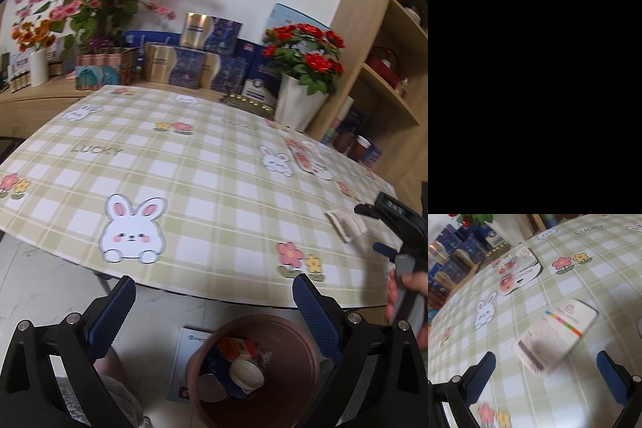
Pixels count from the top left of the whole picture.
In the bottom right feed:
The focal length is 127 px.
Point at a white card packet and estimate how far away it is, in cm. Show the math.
Pixel: (557, 334)
Opposite edges: (524, 365), (585, 303)
Size in the image = sqrt((585 - 524)^2 + (365 - 303)^2) = 87 px
Physical size: about 11.3 cm
Depth = focal length * physical size / size in the image = 127 * 11.3 / 87 = 16.5 cm
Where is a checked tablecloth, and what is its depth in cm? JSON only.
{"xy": [618, 285], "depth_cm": 16.6}
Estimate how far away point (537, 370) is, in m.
0.140
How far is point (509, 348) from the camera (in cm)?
19.1
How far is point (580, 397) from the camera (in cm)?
11.9
